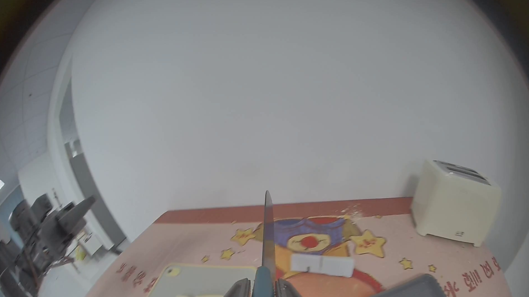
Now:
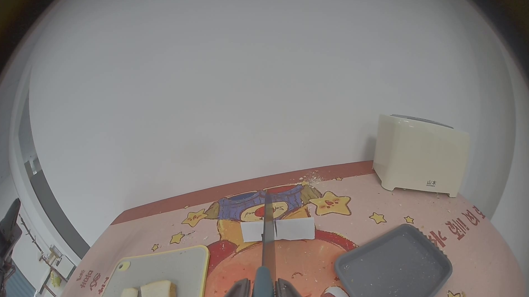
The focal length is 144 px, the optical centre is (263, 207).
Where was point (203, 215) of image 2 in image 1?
[252, 235]
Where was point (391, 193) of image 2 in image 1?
[422, 238]
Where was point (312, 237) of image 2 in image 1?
[349, 275]
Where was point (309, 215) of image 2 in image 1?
[348, 253]
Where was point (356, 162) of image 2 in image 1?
[396, 197]
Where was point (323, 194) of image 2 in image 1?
[362, 232]
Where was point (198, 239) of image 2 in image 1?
[248, 260]
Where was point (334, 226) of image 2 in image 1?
[369, 267]
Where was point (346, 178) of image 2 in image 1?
[385, 216]
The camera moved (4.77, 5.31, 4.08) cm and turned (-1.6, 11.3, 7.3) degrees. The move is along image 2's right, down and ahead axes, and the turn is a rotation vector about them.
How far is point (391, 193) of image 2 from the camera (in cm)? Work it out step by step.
Match in image 1: (422, 238)
Lens distortion: too large to triangulate
Depth by eye: about 25.8 cm
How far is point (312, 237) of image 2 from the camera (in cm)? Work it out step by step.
Match in image 1: (349, 275)
Lens distortion: too large to triangulate
Depth by eye: about 21.4 cm
